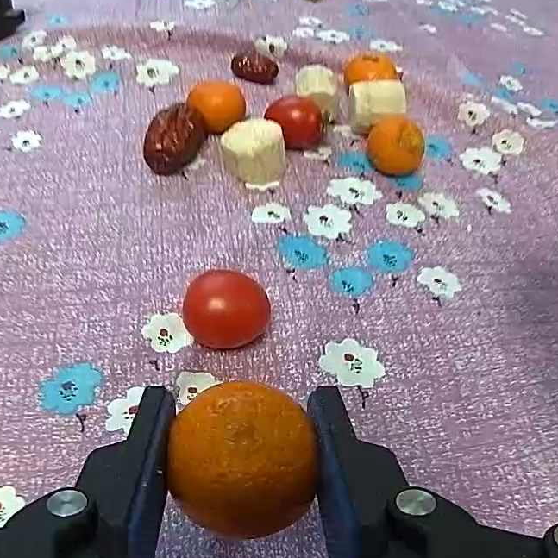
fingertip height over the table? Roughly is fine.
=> approximately 0.05 meters
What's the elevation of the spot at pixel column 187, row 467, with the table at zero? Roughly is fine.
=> approximately 0.07 meters
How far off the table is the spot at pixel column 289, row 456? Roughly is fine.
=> approximately 0.08 meters
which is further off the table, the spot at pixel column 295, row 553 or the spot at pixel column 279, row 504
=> the spot at pixel column 279, row 504
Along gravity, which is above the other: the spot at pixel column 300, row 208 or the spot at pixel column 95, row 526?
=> the spot at pixel column 95, row 526
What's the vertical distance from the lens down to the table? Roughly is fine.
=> approximately 0.17 meters
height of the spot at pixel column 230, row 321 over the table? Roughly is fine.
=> approximately 0.02 meters
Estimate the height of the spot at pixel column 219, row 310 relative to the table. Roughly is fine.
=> approximately 0.02 meters
